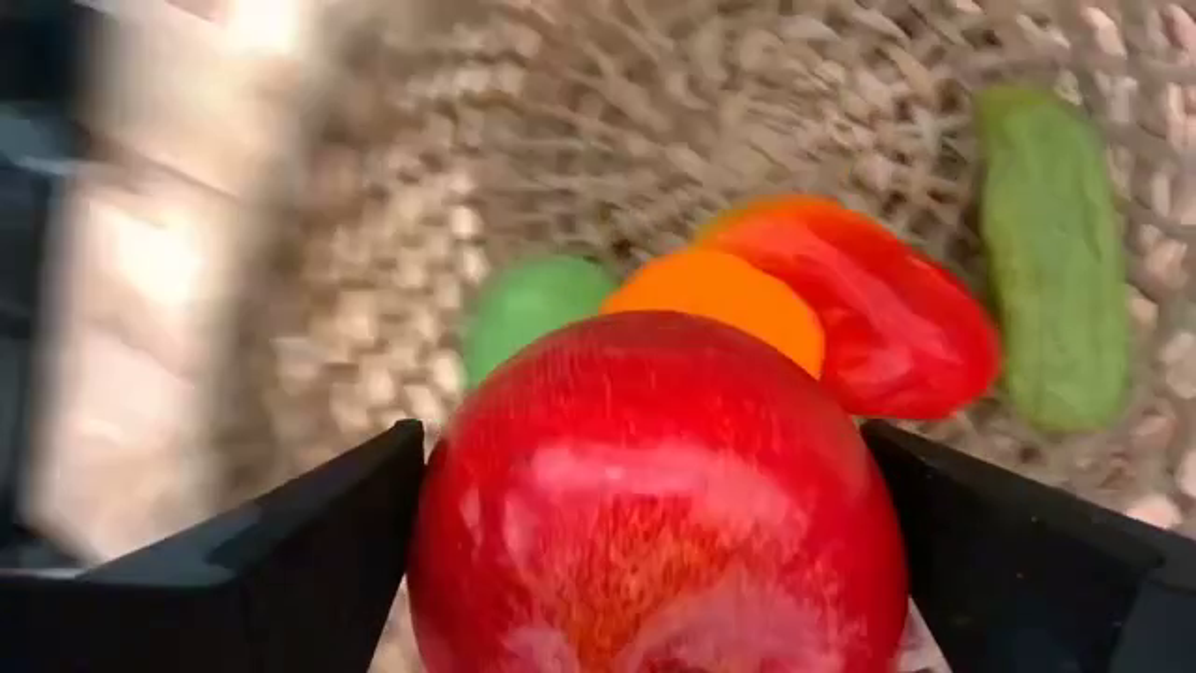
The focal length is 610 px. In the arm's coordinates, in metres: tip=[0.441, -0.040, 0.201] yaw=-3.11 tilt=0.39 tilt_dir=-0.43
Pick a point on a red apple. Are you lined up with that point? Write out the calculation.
Red apple: at (660, 503)
Spot straight below the gripper: (652, 442)
Gap right in the picture ~ 0.010 m
Gap up in the picture ~ 0.005 m (measured parallel to the ground, though from here the point appears below the landing spot)
Picture right, in the arm's axes = (cos(yaw), sin(yaw)) = (cos(-3.11), sin(-3.11)) = (-1.000, -0.032)
Picture up, in the arm's axes = (-sin(yaw), cos(yaw)) = (0.032, -1.000)
Move = gap right * picture right + gap up * picture up = 0.010 * (-1.000, -0.032) + 0.005 * (0.032, -1.000) = (-0.010, -0.005) m
Goal = tip + move = (0.441, -0.040) + (-0.010, -0.005) = (0.431, -0.045) m
Length of the move = sqrt((-0.010)**2 + (-0.005)**2) = 0.011 m
Lined up (within 0.02 m)? 0.011 < 0.02, so yes
